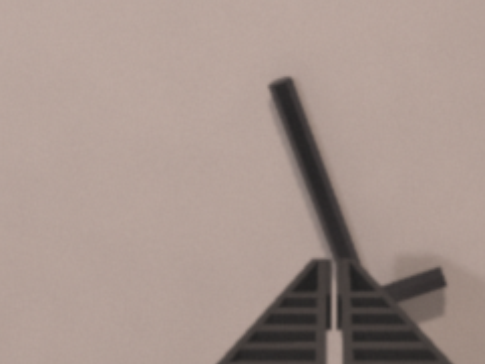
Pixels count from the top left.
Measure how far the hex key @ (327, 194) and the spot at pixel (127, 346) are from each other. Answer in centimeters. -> 8.3 centimeters.
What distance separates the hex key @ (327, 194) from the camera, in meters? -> 0.229 meters.
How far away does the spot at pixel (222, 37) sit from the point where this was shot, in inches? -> 8.7 inches.
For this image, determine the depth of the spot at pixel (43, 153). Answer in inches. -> 9.3 inches.
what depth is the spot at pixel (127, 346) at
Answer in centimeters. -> 25.7 centimeters.
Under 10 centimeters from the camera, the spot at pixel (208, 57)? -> Nope.
